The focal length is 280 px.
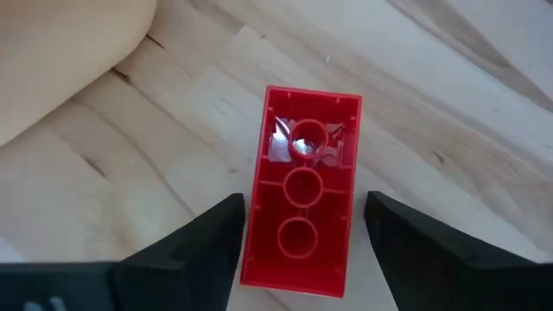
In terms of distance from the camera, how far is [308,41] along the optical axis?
0.356ft

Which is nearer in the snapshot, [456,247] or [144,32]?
[456,247]

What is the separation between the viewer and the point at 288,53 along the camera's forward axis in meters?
0.108

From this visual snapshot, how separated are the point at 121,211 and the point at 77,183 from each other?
0.81 inches

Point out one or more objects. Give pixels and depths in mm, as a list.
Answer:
- red block (301, 219): 90 mm

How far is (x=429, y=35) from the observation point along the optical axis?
10.7 cm

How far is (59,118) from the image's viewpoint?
107 millimetres

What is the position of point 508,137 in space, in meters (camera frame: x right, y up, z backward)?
(0.084, 0.008, -0.101)

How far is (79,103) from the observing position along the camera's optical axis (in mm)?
108

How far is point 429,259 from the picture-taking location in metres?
0.067

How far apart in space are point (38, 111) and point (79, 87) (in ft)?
0.057

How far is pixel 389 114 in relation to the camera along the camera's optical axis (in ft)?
0.340

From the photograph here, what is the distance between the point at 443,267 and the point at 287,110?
0.213 feet

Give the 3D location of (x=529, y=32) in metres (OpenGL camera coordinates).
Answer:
(0.095, 0.048, -0.105)

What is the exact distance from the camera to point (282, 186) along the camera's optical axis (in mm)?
92

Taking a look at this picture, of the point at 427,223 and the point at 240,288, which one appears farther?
the point at 240,288

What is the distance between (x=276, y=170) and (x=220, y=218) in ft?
0.088
